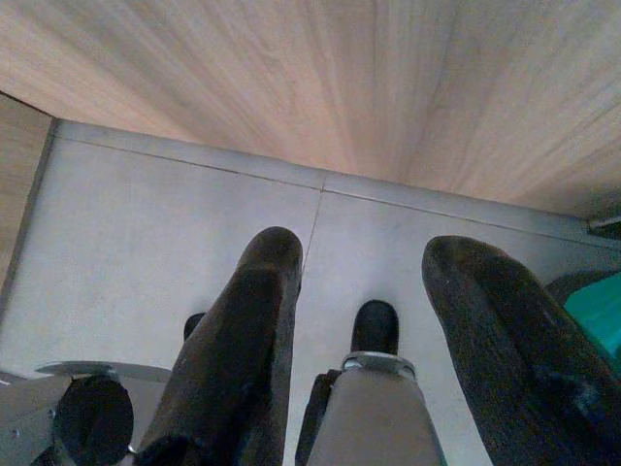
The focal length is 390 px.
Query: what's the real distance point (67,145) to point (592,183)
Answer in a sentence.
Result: My estimate is 83.2 cm.
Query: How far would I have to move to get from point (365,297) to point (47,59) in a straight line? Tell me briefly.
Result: Somewhere around 50.6 cm.
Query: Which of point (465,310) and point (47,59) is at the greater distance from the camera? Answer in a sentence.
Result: The more distant is point (47,59).
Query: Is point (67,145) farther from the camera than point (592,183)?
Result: yes
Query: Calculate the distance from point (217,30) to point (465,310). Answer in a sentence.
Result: That's roughly 26.3 cm.
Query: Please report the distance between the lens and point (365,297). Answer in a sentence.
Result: That's 61.5 cm.
